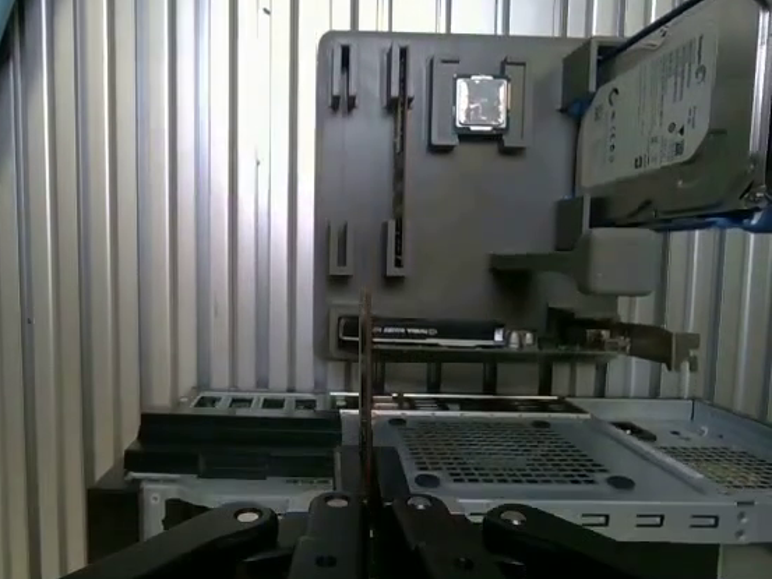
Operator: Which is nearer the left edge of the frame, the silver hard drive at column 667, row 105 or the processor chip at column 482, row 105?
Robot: The processor chip
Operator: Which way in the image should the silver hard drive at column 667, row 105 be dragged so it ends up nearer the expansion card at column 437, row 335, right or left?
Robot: Left
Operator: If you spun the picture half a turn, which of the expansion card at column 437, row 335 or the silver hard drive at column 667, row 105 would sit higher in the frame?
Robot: The expansion card
